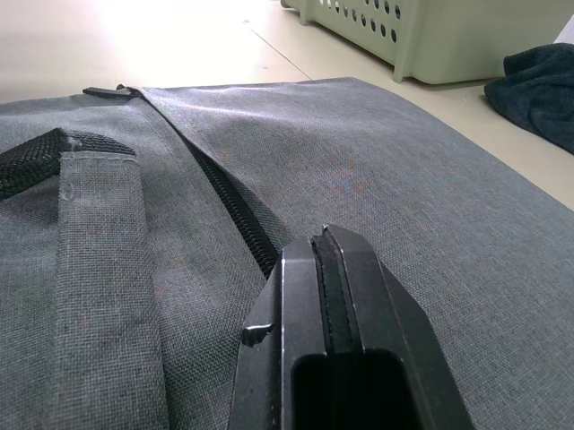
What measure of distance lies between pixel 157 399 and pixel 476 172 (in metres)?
0.146

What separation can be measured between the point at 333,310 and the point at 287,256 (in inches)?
0.60

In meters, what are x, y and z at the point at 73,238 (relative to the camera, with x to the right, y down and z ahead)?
(-0.057, 0.007, 0.093)

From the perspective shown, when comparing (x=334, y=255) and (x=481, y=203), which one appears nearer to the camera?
(x=334, y=255)

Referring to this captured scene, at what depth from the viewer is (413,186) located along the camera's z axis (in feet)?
0.432

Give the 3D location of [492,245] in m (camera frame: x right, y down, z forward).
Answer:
(0.068, 0.011, 0.115)

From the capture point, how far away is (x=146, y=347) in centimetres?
7.5

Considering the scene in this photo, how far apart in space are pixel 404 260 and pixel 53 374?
89mm

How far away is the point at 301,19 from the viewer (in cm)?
51.2

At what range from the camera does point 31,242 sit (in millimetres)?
100

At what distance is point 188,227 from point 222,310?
1.38 inches

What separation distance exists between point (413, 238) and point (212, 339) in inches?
2.63

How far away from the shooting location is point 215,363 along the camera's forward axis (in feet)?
0.254

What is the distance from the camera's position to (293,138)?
0.145 m

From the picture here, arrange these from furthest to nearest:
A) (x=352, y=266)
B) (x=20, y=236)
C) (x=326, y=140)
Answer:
1. (x=326, y=140)
2. (x=20, y=236)
3. (x=352, y=266)

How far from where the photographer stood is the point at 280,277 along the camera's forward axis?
2.69 inches

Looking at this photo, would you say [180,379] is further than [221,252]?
No

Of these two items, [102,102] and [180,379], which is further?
[102,102]

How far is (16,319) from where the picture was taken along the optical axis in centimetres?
8.1

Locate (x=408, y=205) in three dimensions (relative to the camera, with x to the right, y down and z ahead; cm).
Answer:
(4.2, -0.2, 12.2)

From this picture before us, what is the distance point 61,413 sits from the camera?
0.062 m

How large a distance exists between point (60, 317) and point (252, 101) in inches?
5.60

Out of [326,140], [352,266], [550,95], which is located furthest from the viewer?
[550,95]
